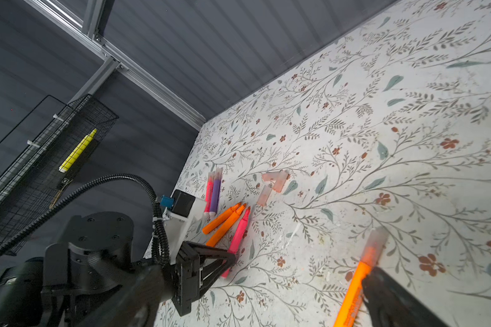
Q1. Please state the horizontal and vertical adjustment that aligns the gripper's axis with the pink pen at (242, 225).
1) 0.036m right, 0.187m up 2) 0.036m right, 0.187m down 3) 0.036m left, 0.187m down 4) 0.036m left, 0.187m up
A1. 3) 0.036m left, 0.187m down

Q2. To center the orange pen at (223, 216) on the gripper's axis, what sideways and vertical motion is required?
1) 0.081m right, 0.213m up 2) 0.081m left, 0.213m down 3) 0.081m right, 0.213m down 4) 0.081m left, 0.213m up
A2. 2) 0.081m left, 0.213m down

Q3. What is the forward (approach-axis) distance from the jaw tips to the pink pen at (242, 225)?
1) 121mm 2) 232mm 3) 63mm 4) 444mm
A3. 2) 232mm

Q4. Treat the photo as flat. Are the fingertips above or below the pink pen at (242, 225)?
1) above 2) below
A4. 2) below

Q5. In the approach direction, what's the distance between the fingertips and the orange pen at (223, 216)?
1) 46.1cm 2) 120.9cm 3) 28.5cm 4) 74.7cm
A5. 3) 28.5cm

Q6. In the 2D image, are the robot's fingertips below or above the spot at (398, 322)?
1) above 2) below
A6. 1) above

